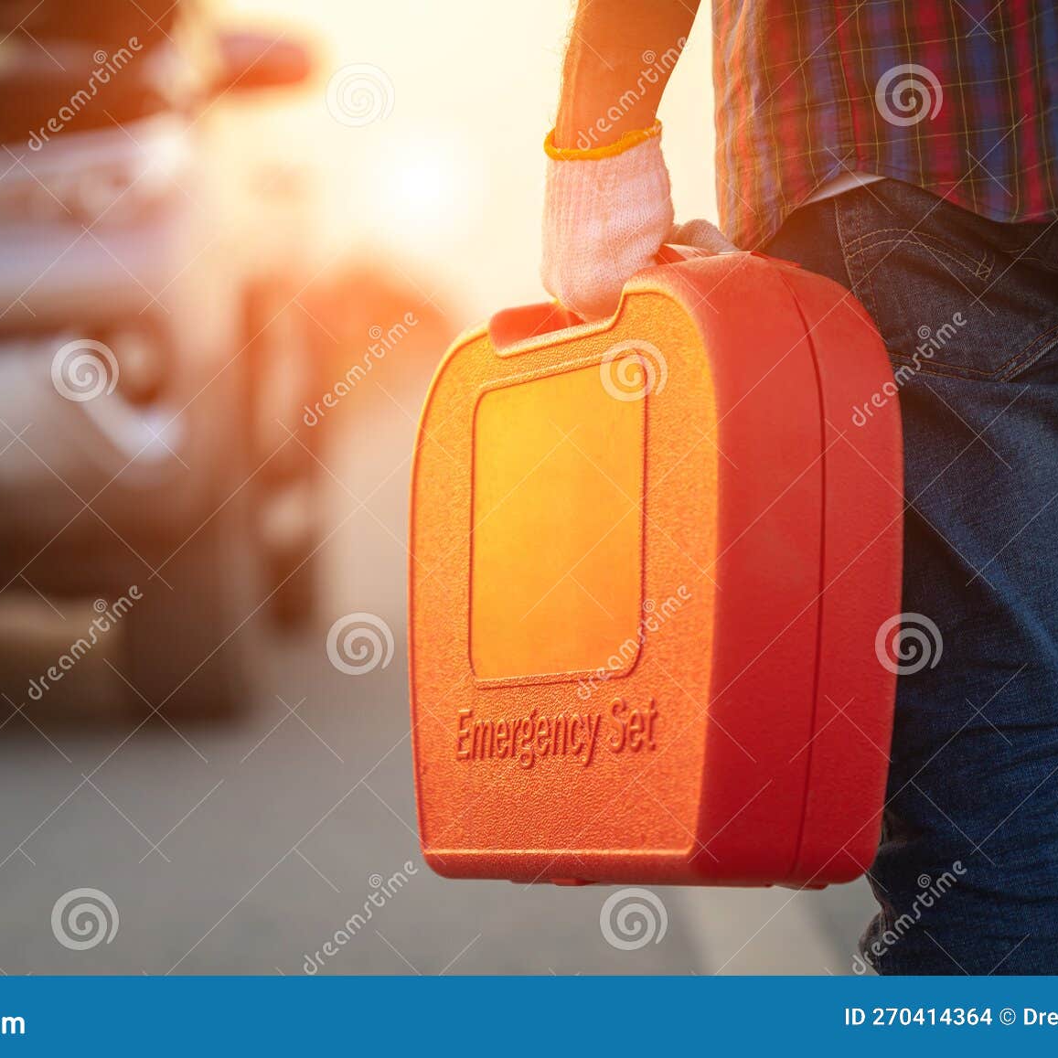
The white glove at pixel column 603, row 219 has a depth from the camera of 130 centimetres.
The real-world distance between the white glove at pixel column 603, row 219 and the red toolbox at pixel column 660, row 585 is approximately 23 centimetres.
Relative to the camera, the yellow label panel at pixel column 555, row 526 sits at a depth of 129 centimetres.
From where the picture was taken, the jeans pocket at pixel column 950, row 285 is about 126 centimetres away.
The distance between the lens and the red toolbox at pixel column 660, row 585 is 121 centimetres.
